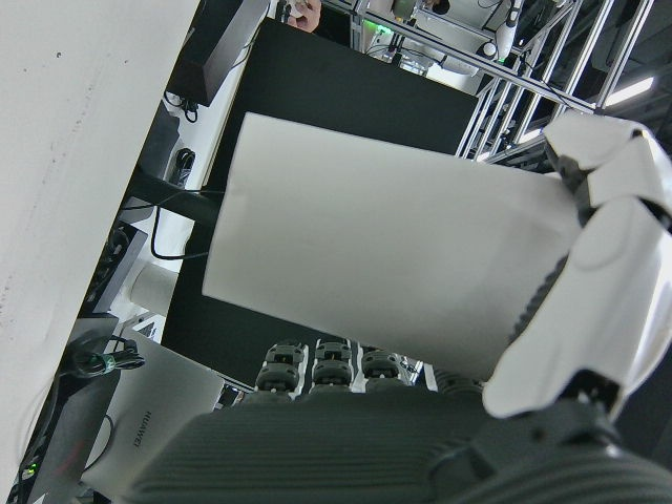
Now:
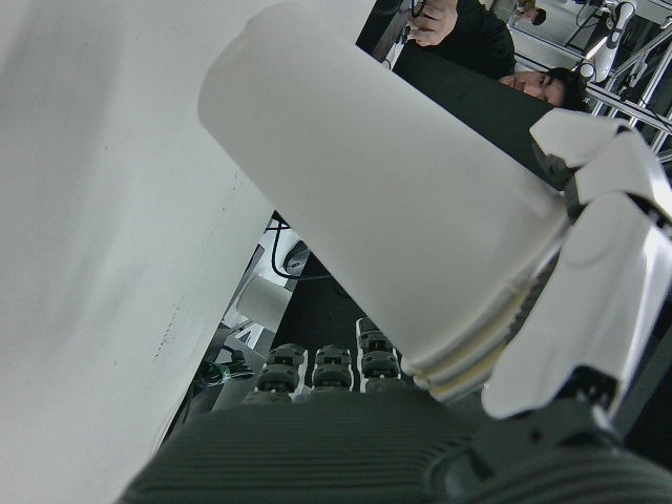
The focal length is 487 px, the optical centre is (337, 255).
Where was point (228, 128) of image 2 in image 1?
out of view
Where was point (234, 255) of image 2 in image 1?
[78, 234]
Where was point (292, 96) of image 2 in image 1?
out of view
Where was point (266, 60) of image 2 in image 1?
out of view
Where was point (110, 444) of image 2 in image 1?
out of view
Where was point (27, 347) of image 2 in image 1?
out of view
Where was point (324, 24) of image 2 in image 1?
out of view
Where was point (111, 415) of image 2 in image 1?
out of view
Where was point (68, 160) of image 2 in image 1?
out of view
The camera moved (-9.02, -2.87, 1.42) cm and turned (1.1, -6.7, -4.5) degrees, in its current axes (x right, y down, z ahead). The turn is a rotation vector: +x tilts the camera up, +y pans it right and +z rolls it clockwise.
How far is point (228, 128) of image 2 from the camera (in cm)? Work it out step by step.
In image 1: out of view, so can't triangulate
Depth by eye ~ 15.0 cm
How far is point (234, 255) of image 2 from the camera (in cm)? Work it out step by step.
In image 1: (78, 234)
Lens distortion: small
With the camera's turn undone = (78, 234) rotated by (-1.1, 6.7, 4.5) degrees = (149, 227)
Disparity in x = 149 - 234 = -85 px
Pixels from centre = 149 - 337 = -188 px
Depth = (focal length * move right - pixels from centre * move ahead) / disparity = (487 * (-9.02) - (-188) * 1.42) / (-85) = (-4392.74 - (-266.96)) / (-85) = -4125.78 / (-85) = 48.5 cm
